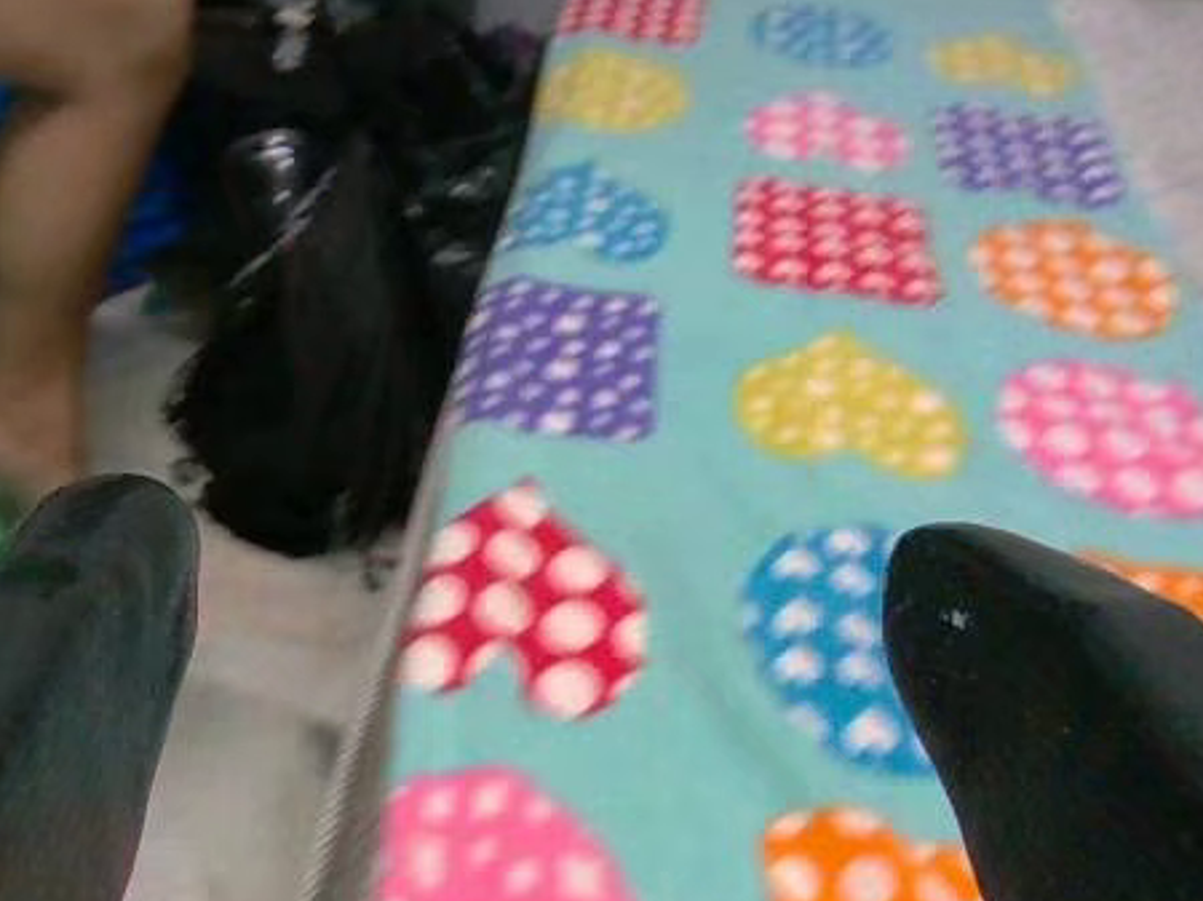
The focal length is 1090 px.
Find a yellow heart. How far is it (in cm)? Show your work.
Pixel: (824, 399)
Edge pixels: (738, 383), (960, 417)
Span in pixels = √((960 - 738)² + (417 - 383)²) = 225 px
Real span ≈ 12.5 cm
Distance from the camera = focal length × real span / span in pixels = 1090 × 12.5 / 225 = 60.6 cm
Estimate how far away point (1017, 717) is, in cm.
8.1
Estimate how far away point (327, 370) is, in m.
0.88
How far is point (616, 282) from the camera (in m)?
0.68
